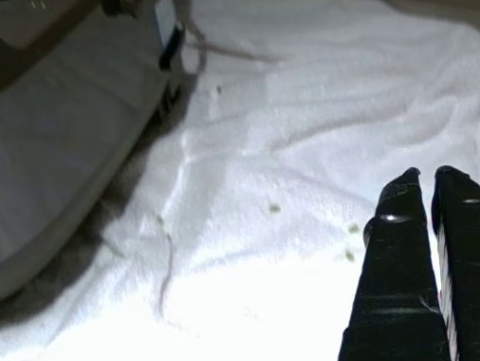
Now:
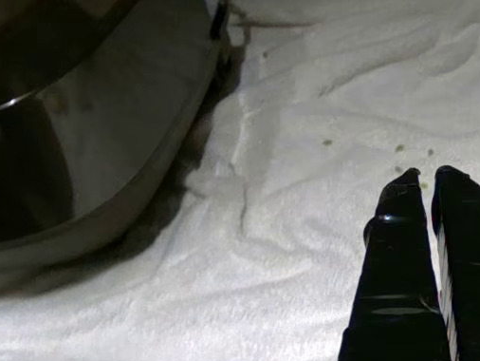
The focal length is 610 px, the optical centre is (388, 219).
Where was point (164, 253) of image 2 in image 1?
[63, 322]
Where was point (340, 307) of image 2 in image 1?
out of view
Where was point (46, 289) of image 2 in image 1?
out of view
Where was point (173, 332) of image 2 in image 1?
out of view
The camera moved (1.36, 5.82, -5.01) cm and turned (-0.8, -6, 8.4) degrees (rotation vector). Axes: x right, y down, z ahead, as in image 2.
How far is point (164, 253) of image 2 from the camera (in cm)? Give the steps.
Match in image 1: (63, 322)
Lens distortion: small
With the camera's turn undone = (63, 322) rotated by (0.8, 6, -8.4) degrees = (158, 348)
Disparity in y = 348 - 253 = 95 px
Pixels from centre = 348 - 219 = 129 px
Depth = (focal length * move down - pixels from centre * move ahead) / disparity = (610 * 5.82 - 129 * (-5.01)) / 95 = (3550.2 - (-646.29)) / 95 = 4196.49 / 95 = 44.2 cm
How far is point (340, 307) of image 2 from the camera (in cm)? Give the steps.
Match in image 1: out of view, so can't triangulate
Depth by eye: about 39.3 cm
